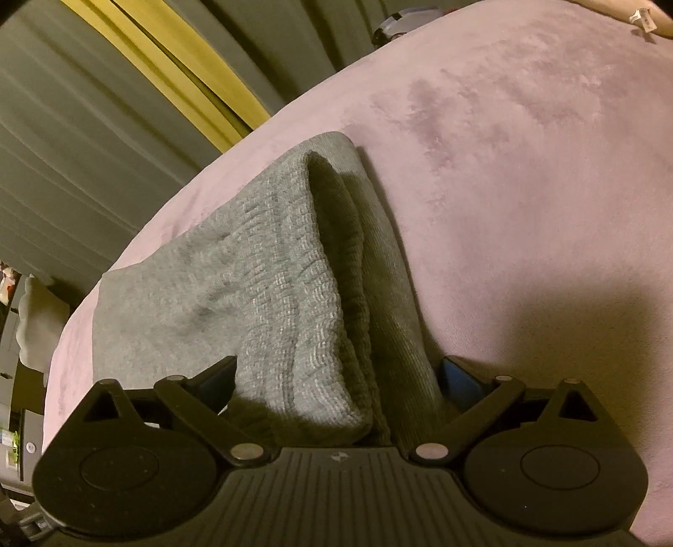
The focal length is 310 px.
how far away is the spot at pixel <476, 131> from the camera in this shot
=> The spot at pixel <476, 131> sits about 17.8cm away.
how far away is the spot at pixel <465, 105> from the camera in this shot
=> The spot at pixel <465, 105> sits about 19.1cm away.
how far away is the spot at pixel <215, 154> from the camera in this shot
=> The spot at pixel <215, 154> sits about 106.9cm away.
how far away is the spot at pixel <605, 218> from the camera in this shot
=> The spot at pixel <605, 218> sits about 11.4cm away.
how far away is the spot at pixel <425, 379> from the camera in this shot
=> The spot at pixel <425, 379> sits about 11.6cm away.
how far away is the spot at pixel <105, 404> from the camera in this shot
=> The spot at pixel <105, 404> sits about 6.9cm away.
